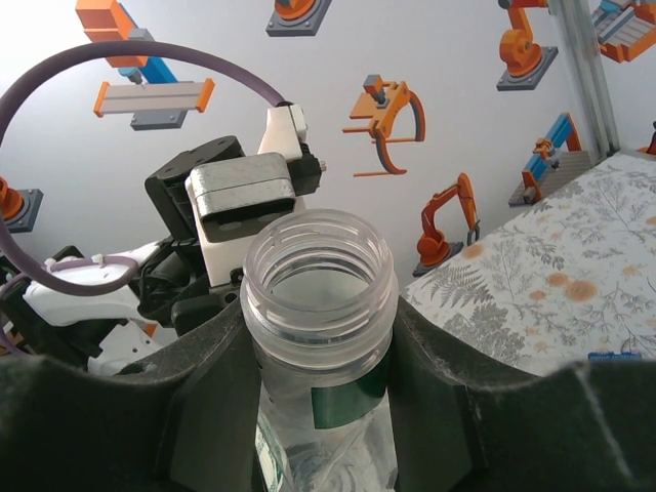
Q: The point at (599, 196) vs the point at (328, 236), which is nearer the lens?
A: point at (328, 236)
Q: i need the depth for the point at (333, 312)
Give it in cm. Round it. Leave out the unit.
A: 10
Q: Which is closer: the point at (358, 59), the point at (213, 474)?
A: point at (213, 474)
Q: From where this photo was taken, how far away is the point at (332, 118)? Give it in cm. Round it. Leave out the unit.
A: 70
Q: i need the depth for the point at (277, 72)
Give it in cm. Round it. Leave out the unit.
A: 65
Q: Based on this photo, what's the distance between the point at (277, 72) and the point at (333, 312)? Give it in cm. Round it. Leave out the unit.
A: 64
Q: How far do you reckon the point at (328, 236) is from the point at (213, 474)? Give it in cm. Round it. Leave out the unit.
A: 7
